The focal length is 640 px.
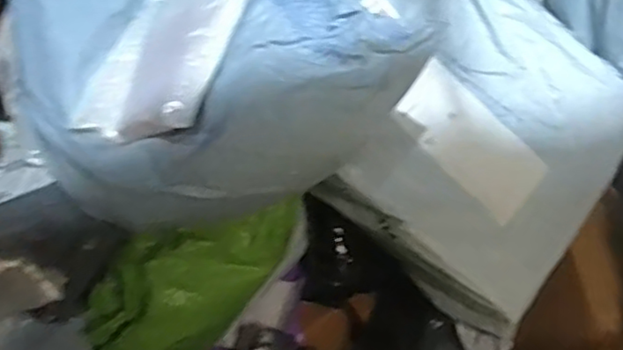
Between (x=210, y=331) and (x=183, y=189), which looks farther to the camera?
(x=210, y=331)

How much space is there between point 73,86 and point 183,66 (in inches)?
3.48

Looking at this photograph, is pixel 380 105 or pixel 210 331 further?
pixel 210 331

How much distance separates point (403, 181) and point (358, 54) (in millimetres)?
124

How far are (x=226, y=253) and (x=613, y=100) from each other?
1.154ft

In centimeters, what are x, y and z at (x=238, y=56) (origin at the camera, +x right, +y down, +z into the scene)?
(-4.7, -8.0, 42.7)

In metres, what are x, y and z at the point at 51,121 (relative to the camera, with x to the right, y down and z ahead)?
(-0.182, -0.039, 0.468)

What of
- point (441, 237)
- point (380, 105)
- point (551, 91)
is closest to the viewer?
point (380, 105)

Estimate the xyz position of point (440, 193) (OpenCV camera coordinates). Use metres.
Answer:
(0.102, 0.014, 0.499)

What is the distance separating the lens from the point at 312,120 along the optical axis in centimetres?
40.3

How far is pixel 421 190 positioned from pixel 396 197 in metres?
0.024

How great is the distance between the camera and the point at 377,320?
28.00 inches

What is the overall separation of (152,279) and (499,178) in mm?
280

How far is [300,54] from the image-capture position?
419 millimetres

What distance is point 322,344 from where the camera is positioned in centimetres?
63.6

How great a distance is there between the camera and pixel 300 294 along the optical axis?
61.3cm

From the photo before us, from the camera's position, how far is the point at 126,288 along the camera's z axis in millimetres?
518

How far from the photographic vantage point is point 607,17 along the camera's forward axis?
603 mm

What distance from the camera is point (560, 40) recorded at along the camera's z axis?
54.9 cm

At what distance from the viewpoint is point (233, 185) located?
0.422 meters

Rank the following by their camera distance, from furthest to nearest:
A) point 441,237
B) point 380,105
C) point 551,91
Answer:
point 551,91 → point 441,237 → point 380,105

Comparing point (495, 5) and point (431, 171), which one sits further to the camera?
point (495, 5)

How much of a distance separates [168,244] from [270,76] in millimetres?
165
